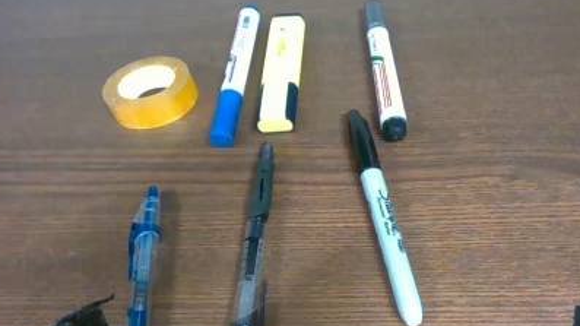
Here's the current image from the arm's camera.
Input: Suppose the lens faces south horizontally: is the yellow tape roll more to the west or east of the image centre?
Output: east
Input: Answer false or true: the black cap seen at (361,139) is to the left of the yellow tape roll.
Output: false
